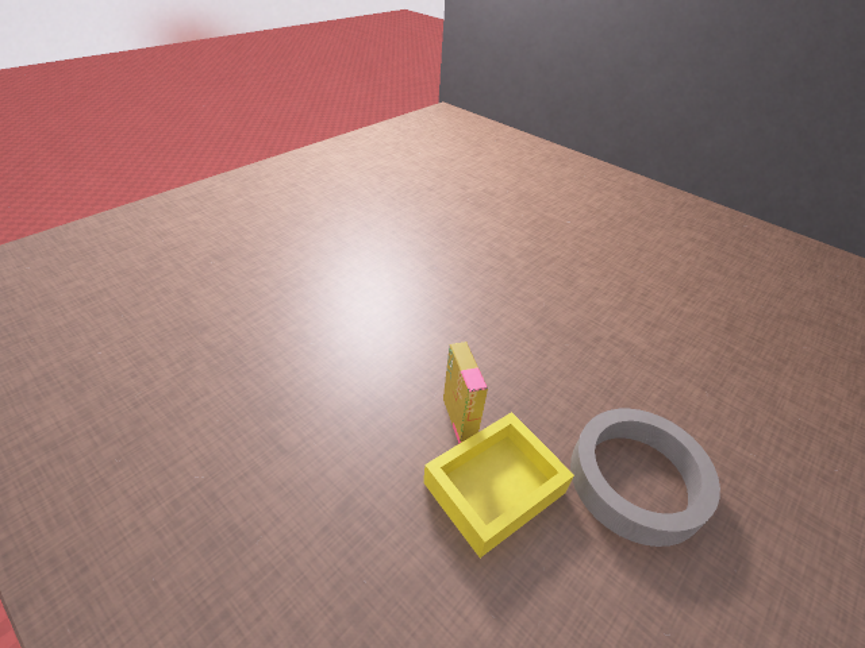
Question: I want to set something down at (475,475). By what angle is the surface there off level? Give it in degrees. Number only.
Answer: 0

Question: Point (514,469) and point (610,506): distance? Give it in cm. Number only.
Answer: 7.0

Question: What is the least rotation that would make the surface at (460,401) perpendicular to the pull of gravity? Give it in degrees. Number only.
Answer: 90

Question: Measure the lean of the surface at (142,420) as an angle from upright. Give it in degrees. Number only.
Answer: 90

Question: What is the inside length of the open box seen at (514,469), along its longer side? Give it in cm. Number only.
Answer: 6.8

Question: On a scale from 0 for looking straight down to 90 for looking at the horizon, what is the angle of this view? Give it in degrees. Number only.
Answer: 47

